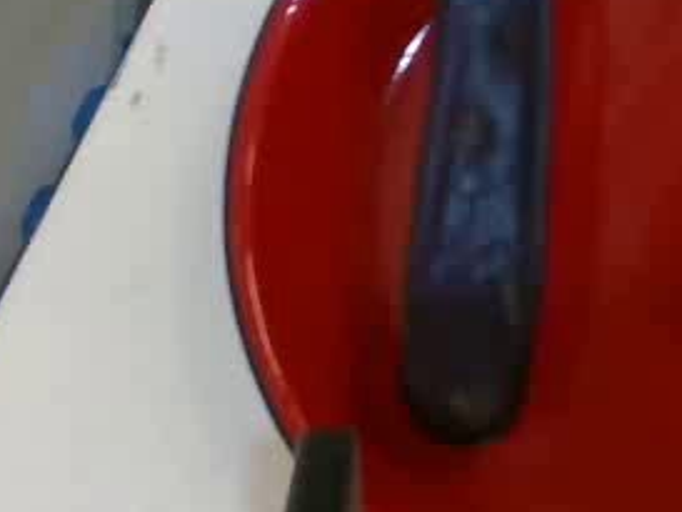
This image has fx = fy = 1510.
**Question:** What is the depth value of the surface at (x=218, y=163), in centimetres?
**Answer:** 45.9 cm.

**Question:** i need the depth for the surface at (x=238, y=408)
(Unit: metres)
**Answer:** Estimated at 0.447 m.

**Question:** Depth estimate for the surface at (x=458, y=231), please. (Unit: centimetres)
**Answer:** It's roughly 38.3 cm from the lens.

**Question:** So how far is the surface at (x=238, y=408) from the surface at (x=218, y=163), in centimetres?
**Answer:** I'd say 7.4 cm.

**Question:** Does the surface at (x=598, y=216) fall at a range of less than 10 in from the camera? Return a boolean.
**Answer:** False

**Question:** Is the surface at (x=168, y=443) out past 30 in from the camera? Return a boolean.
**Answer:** False

